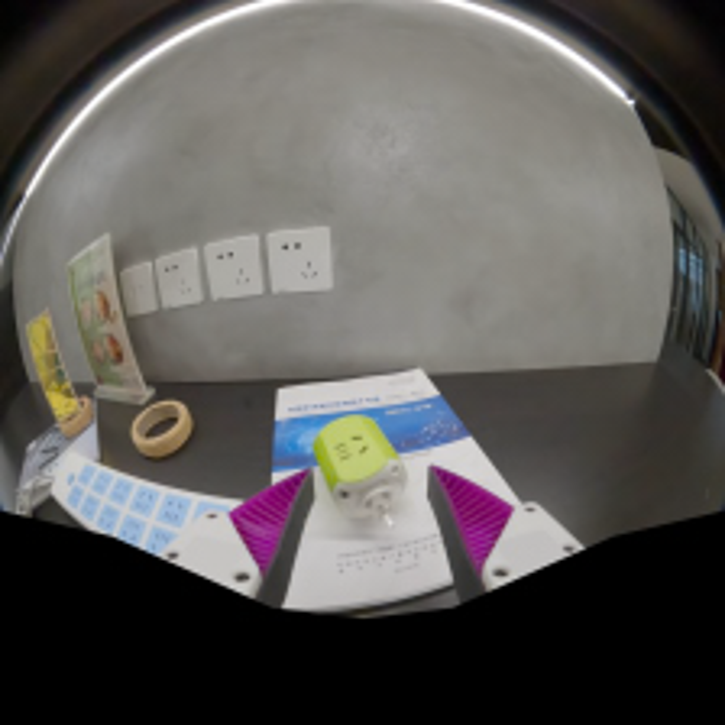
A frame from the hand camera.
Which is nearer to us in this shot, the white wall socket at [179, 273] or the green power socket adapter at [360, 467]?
The green power socket adapter, I think.
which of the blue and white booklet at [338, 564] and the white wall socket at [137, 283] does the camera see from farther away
The white wall socket is more distant.
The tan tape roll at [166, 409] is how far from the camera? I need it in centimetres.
Looks like 34.4 cm.
